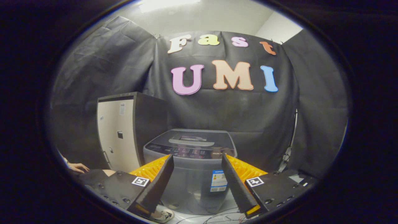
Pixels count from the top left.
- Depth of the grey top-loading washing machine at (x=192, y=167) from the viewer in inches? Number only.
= 11.6
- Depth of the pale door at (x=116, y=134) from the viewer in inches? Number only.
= 14.0
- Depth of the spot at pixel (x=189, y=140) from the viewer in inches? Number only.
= 17.9
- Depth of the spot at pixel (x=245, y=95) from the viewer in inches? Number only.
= 29.1
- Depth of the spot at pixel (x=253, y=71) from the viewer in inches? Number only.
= 28.1
